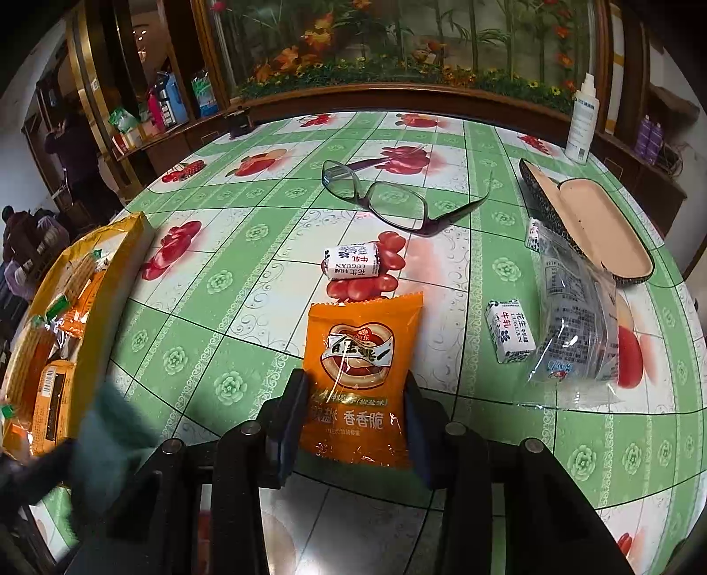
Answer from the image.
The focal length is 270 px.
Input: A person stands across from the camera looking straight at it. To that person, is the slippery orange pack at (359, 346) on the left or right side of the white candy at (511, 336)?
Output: Right
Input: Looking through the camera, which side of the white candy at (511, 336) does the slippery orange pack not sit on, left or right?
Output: Right
